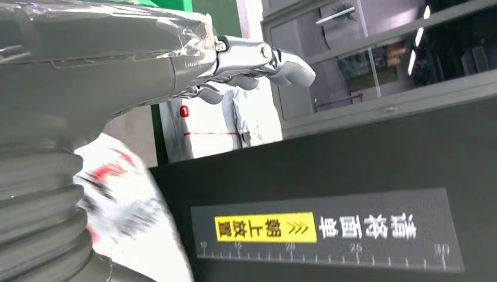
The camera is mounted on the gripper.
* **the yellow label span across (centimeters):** 2.3
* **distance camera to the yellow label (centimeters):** 20.3
